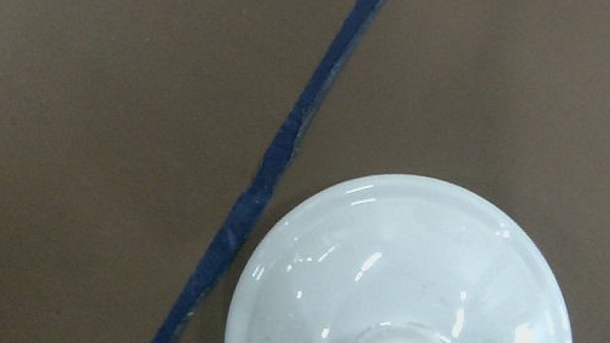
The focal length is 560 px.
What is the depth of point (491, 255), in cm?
18.2
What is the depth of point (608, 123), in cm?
19.1
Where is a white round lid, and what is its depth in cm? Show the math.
Location: (394, 280)
Endpoints: (239, 282), (556, 282)
Span in the image = 556 - 239 = 317 px
Physical span ~ 10.2 cm
Distance = focal length * physical span / span in the image = 560 * 10.2 / 317 = 18.0 cm
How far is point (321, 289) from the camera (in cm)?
18.0
